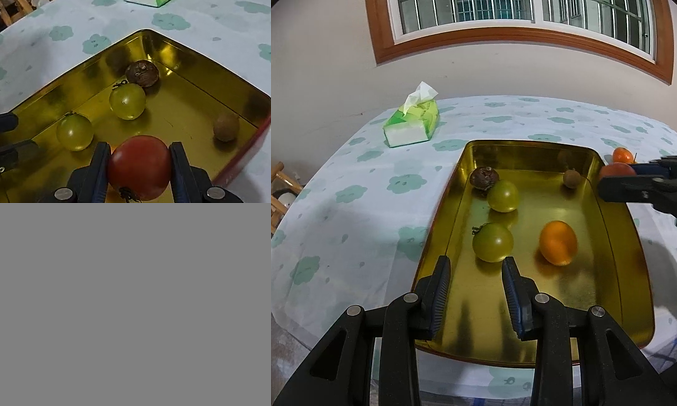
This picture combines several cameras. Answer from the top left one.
From the camera, how far is the gold tin tray located at (221,78)? 204 mm
Looking at the red tomato located at (139,168), how wide is it? 31 mm
Please estimate how far the gold tin tray located at (221,78) lies from the red tomato located at (139,168). 136 mm
